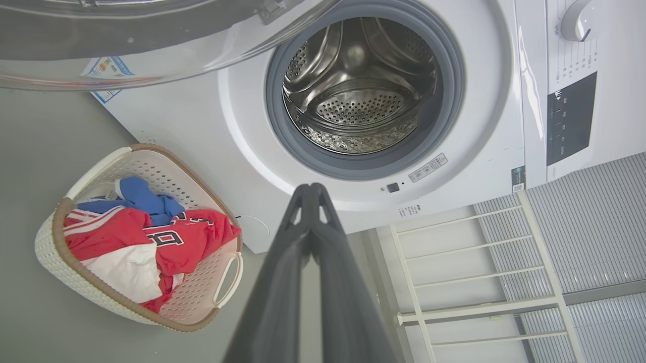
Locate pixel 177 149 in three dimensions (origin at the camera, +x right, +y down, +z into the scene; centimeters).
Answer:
(-30.6, -5.2, 52.8)

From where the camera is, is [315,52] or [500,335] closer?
[315,52]

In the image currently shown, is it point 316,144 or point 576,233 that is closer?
point 316,144

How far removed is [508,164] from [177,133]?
660 mm

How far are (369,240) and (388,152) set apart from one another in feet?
5.003

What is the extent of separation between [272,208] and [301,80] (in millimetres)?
439

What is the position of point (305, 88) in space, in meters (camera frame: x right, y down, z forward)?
(-0.053, -0.286, 0.828)

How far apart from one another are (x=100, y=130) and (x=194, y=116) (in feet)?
0.673

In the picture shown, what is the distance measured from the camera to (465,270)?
171.8 centimetres

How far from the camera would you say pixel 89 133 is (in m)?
0.466

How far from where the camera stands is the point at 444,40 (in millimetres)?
371

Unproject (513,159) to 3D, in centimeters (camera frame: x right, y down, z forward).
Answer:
(37.0, -2.9, 46.4)

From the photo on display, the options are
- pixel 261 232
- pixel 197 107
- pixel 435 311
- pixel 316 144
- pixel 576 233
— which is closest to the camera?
pixel 197 107

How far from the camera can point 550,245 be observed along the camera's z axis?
1.511 meters

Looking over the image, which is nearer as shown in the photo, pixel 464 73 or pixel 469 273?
pixel 464 73

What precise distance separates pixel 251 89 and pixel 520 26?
0.429 metres

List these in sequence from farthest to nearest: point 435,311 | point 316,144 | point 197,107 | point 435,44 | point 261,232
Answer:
point 435,311
point 261,232
point 316,144
point 197,107
point 435,44

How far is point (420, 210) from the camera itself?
0.562 meters

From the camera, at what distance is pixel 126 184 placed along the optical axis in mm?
436

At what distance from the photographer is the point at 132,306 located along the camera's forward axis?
0.332m

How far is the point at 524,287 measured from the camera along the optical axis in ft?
5.062

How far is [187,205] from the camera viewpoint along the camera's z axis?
1.720ft

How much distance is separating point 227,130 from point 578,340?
220.8cm
